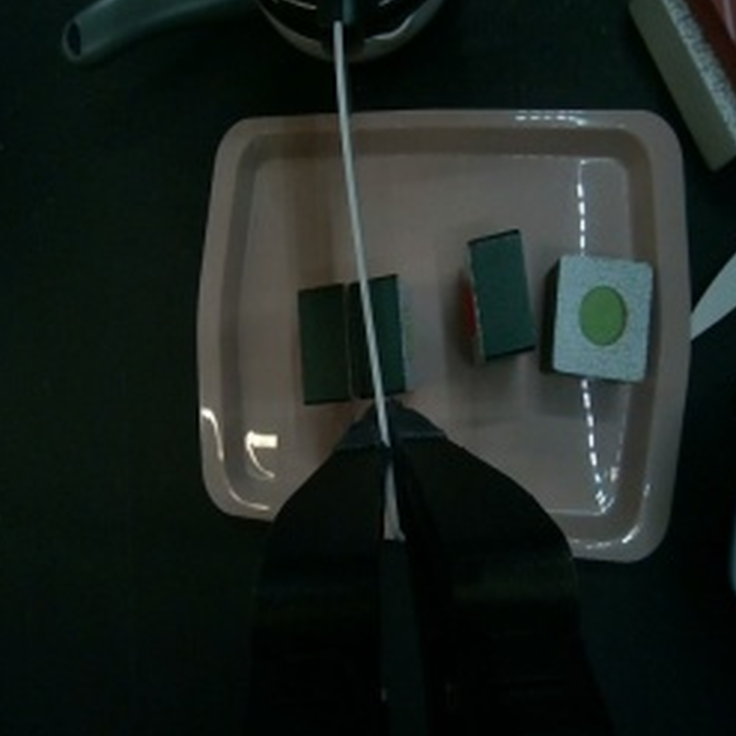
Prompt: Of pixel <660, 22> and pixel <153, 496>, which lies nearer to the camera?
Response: pixel <660, 22>

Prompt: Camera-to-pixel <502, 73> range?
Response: 244 mm

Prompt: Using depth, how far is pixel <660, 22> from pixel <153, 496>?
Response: 313 mm

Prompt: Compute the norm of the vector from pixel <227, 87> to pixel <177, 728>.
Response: 270 mm

